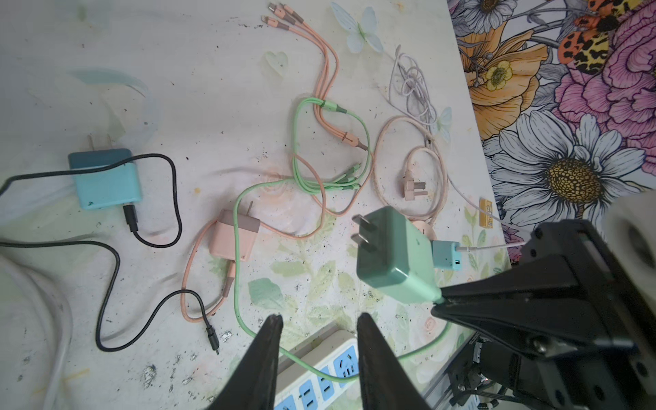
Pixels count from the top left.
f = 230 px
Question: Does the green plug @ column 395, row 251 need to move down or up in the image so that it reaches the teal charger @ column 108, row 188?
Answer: up

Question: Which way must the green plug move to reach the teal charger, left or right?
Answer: left

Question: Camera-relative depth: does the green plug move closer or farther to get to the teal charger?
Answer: farther

